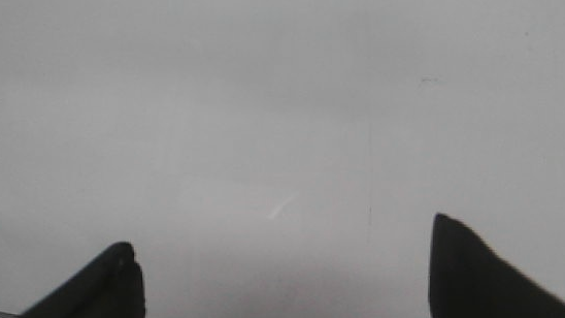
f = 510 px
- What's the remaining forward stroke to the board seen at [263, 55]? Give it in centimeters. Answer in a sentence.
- To be level with the board seen at [263, 55], the gripper must still advance 19.2 centimeters.
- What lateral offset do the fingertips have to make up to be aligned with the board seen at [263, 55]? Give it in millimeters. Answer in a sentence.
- Laterally, the board seen at [263, 55] lies away from the gripper tips by 14 millimeters left.
